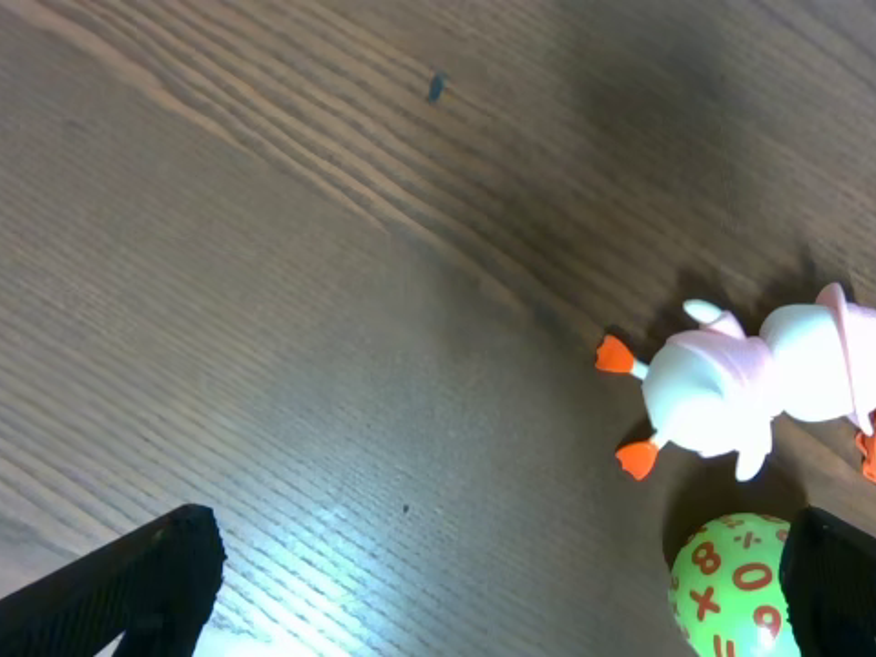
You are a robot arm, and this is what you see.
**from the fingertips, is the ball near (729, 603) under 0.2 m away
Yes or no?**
yes

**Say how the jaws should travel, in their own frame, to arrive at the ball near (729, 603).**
right 0.088 m, then down 0.114 m, then forward 0.080 m

